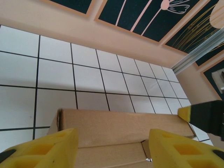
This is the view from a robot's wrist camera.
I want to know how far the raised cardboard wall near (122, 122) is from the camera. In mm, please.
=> 221 mm
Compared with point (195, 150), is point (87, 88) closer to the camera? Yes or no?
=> no
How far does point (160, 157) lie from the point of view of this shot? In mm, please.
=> 75 mm
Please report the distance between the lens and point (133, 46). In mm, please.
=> 604 mm
